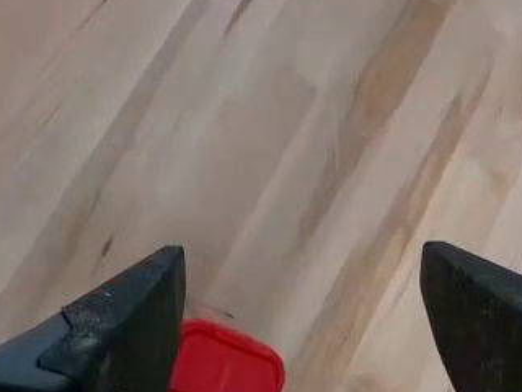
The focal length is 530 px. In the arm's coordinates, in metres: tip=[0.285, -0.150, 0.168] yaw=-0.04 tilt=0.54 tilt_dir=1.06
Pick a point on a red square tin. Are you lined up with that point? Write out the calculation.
Red square tin: at (219, 389)
Going straight down, the gripper lands at: (183, 251)
Gap right in the image ≈ 0.003 m
Gap up in the image ≈ -0.049 m
Image right, in the arm's axes = (cos(yaw), sin(yaw)) = (cos(-0.04), sin(-0.04)) = (0.999, -0.040)
Image up, in the arm's axes = (-sin(yaw), cos(yaw)) = (0.040, 0.999)
Move = gap right · image right + gap up · image up = 0.003 · (0.999, -0.040) + (-0.049) · (0.040, 0.999) = (0.001, -0.049) m
Goal = tip + move = (0.285, -0.150) + (0.001, -0.049) = (0.286, -0.199) m
Length of the move = √(0.001² + (-0.049)²) = 0.049 m
Lined up (within 0.02 m)? 0.049 ≥ 0.02, so no
